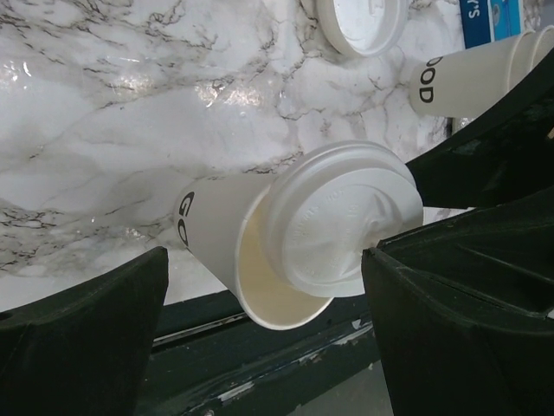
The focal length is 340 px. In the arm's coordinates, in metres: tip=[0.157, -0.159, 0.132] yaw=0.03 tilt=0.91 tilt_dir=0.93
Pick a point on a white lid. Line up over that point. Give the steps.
White lid: pixel (362, 28)
Spot straight below the gripper: (218, 234)
Offset right in the image ≈ 0.184 m
Offset up in the image ≈ 0.149 m
Image right, in the arm's axes = (cos(yaw), sin(yaw)) = (cos(0.03), sin(0.03)) = (1.000, 0.030)
Image up, in the arm's axes = (-sin(yaw), cos(yaw)) = (-0.030, 1.000)
Move = offset right × image right + offset up × image up = 0.184 × (1.000, 0.030) + 0.149 × (-0.030, 1.000) = (0.180, 0.155) m
Goal = tip + move = (0.157, -0.159) + (0.180, 0.155) = (0.337, -0.004) m
Length of the move = √(0.180² + 0.155²) = 0.238 m
Lined up to begin with (within 0.02 m)? 0.238 ≥ 0.02, so no
